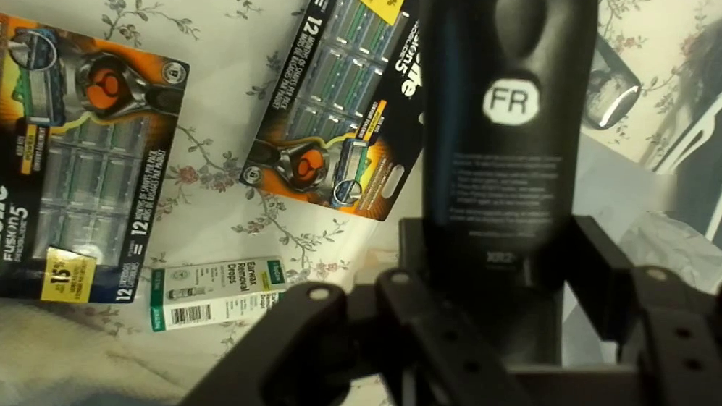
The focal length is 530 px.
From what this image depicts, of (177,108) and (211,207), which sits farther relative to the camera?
(211,207)

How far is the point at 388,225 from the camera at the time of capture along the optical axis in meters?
0.486

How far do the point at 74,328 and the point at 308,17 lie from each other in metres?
0.305

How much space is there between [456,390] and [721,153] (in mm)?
526

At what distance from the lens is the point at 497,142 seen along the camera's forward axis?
142 millimetres

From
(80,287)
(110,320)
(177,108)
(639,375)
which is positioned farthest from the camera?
(110,320)

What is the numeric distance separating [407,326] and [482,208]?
58 millimetres

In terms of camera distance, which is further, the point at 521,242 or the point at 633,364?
the point at 521,242

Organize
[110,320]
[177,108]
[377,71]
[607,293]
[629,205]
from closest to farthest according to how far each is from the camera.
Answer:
1. [607,293]
2. [629,205]
3. [177,108]
4. [377,71]
5. [110,320]

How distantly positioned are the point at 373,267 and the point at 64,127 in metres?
0.273

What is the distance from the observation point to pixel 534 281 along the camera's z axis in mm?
154

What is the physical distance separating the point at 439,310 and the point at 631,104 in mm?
457

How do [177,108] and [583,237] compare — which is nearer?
[583,237]

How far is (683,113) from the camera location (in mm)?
504

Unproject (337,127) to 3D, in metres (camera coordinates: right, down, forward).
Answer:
(-0.018, -0.058, 0.412)

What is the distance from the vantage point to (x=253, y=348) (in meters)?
0.102

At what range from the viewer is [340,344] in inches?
4.57

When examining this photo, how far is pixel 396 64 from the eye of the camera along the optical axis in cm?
39.6

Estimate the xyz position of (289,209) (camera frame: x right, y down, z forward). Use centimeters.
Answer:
(-6.0, 0.5, 46.0)

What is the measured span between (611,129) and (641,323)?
1.468 ft

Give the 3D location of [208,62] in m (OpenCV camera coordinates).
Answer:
(-0.108, -0.101, 0.386)

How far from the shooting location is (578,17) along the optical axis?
0.440 feet

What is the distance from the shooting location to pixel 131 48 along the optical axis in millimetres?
345
